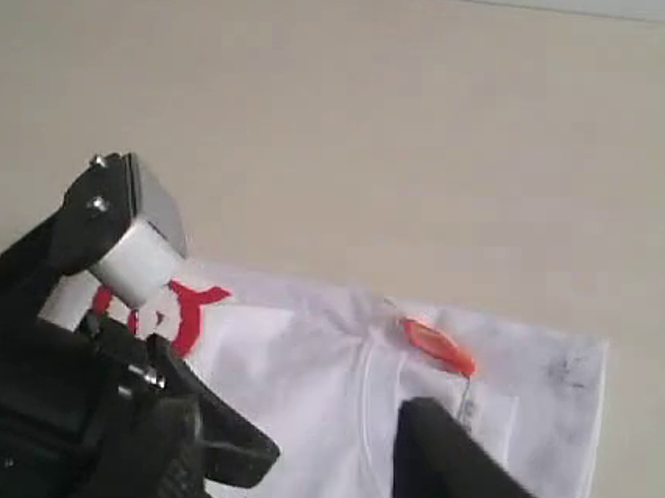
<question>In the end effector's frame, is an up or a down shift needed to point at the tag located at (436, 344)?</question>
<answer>Down.</answer>
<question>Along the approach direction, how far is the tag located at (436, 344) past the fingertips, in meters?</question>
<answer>About 0.315m.</answer>
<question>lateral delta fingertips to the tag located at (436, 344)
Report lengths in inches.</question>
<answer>3.5in right.</answer>
